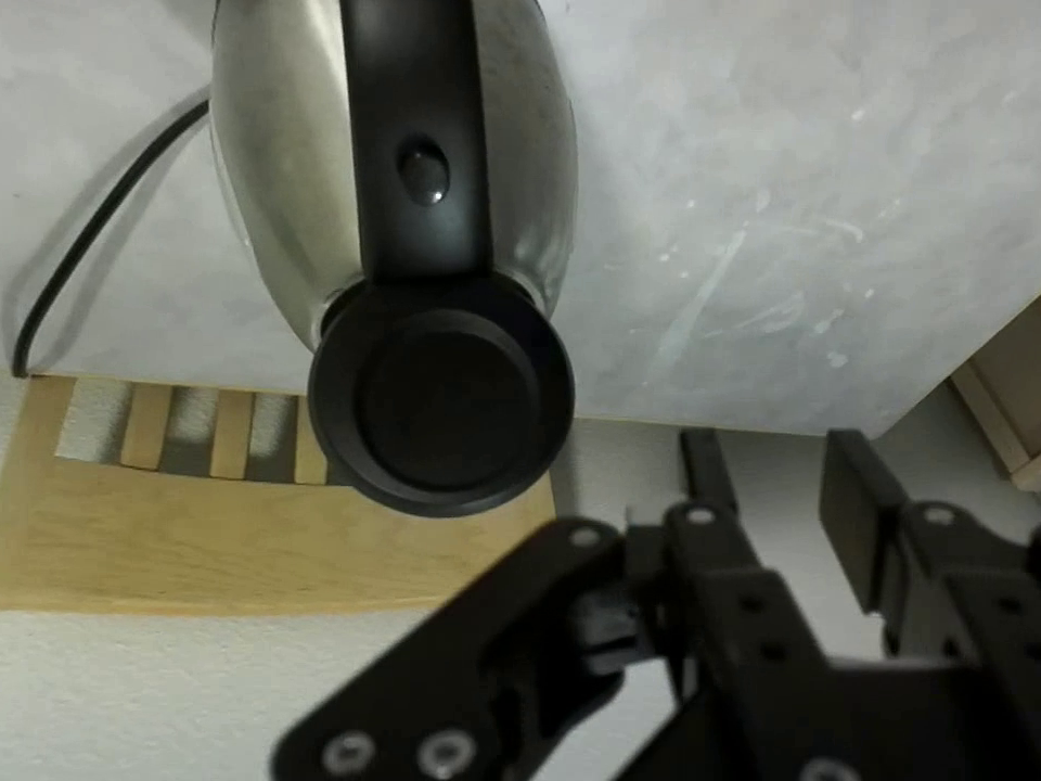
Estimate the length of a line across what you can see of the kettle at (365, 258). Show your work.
Actual span ≈ 11.4 cm
Edge pixels: (255, 258), (566, 258)
Span in the image = 566 - 255 = 311 px
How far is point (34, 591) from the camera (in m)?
0.531
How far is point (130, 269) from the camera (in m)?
0.509
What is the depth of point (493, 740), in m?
0.085
